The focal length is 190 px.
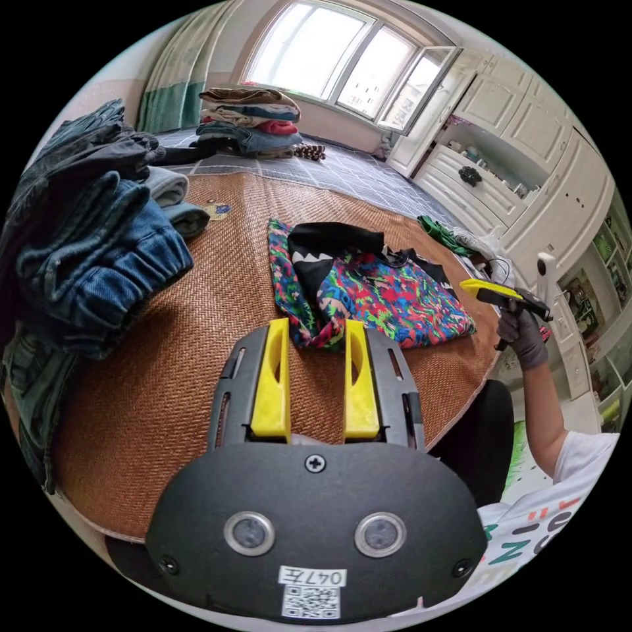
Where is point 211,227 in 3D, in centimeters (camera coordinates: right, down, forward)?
(-24.5, -21.7, 35.5)

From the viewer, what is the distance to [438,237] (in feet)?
3.252

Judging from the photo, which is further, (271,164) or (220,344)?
(271,164)

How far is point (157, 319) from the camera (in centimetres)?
20.2

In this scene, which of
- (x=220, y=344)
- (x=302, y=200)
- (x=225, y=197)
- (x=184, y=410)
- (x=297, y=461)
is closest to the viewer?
(x=297, y=461)

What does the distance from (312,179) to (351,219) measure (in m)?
0.379

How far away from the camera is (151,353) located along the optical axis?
0.179 m

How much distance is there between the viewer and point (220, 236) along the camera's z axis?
34.5 cm

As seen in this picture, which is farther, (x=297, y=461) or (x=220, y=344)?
(x=220, y=344)

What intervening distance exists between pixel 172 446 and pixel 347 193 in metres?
1.110

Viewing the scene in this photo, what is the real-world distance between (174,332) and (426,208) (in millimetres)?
2297

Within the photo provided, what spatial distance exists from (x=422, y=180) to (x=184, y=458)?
3147mm

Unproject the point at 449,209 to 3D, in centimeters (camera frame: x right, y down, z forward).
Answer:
(163.2, -139.0, 168.5)

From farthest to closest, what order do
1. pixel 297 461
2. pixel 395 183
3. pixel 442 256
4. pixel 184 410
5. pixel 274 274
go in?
pixel 395 183
pixel 442 256
pixel 274 274
pixel 184 410
pixel 297 461

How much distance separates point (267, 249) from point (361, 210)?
0.586 metres

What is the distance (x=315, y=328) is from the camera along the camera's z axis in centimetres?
28.2

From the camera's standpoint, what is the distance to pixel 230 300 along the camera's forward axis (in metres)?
0.271

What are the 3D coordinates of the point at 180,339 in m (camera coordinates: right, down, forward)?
(-0.183, 0.023, 0.206)

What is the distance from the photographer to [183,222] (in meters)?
0.284

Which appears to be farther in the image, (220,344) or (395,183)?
(395,183)

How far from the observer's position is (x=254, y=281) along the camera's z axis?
1.004 feet

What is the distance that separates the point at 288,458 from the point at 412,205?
1.900 metres

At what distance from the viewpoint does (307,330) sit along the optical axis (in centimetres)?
27.8
